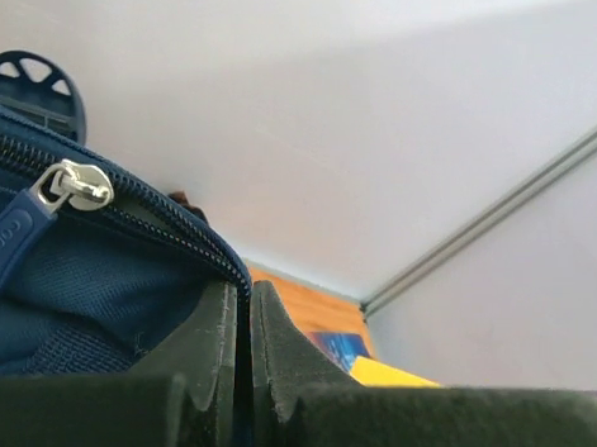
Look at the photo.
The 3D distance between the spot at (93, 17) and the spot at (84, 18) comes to 1.1 cm.
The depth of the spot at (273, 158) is 86.6 cm.
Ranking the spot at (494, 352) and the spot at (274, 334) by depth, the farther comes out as the spot at (494, 352).
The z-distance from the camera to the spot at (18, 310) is 13.9 cm.
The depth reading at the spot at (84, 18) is 62.9 cm.
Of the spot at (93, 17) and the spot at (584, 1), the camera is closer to the spot at (93, 17).
